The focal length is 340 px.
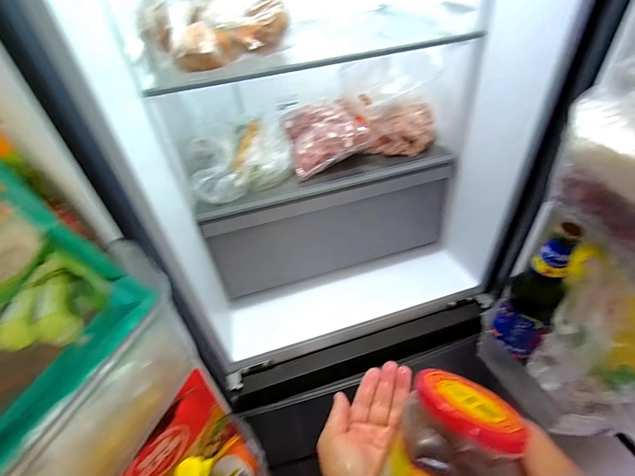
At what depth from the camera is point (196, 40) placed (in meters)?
0.464

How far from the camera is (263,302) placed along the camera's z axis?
75.9 centimetres

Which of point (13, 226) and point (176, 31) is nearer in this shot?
point (13, 226)

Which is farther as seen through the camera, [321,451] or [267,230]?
[267,230]

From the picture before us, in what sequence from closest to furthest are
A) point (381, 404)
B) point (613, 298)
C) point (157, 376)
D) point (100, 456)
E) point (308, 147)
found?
point (100, 456) < point (157, 376) < point (381, 404) < point (613, 298) < point (308, 147)

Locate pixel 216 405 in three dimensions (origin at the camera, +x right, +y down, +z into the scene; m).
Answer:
(-0.120, 0.199, 0.397)

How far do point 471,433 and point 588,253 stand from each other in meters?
0.370

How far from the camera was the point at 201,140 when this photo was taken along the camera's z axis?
24.66 inches

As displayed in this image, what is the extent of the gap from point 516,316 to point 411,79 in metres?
0.436

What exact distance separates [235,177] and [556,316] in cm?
52.7

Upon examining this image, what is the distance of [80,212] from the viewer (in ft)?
0.713

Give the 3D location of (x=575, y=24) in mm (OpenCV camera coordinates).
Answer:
(311, -257, 404)

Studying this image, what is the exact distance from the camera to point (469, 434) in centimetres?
19.6

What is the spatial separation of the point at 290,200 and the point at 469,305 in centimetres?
43.8

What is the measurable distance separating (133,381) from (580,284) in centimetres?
49.0

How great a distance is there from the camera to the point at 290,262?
0.799 meters

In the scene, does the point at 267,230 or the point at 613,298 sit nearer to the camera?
the point at 613,298

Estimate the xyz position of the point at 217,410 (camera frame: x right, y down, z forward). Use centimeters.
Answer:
(-12.0, 20.8, 40.3)

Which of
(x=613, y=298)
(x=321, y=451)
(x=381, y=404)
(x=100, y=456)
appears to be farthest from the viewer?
(x=613, y=298)

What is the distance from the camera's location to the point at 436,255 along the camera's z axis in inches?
31.01

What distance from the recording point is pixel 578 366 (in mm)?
419

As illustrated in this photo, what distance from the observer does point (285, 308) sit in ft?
2.558

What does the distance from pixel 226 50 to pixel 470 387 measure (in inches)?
19.64
